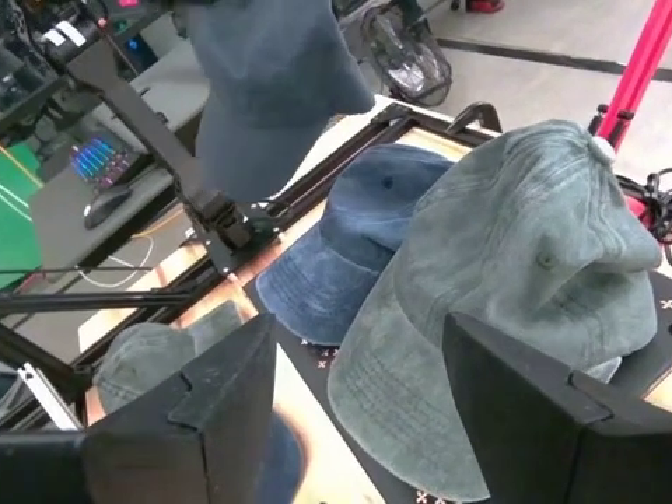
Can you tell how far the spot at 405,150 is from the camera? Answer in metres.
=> I'd estimate 0.41 metres.
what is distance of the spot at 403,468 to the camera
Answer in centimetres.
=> The spot at 403,468 sits about 25 centimetres away.
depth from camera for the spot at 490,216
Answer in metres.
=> I'd estimate 0.26 metres.
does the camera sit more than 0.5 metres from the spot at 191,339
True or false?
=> True
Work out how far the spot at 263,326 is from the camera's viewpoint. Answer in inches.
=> 4 inches, roughly.
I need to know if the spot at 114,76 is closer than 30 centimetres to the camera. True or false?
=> False
